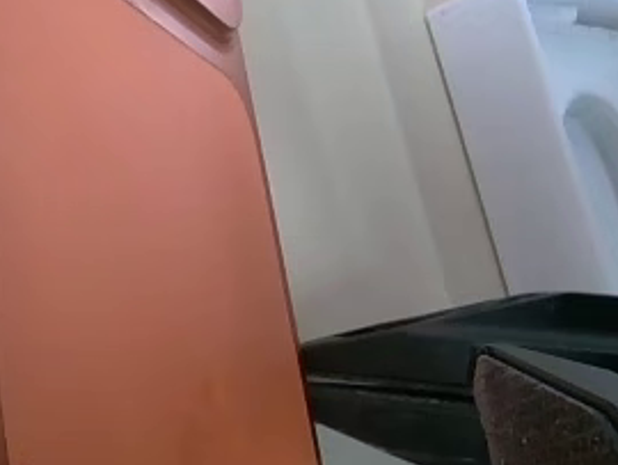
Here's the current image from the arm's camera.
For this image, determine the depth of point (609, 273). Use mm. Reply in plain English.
Along the camera's viewing axis, point (609, 273) is 243mm out.
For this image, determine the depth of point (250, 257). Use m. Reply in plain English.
Point (250, 257) appears at a camera distance of 0.129m.
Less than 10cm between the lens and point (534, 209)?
Nope.
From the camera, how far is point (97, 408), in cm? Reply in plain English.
The distance from the camera to point (97, 408) is 8.3cm.
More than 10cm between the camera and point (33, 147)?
Nope.
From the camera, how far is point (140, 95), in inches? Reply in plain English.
The z-distance from the camera to point (140, 95) is 4.5in.
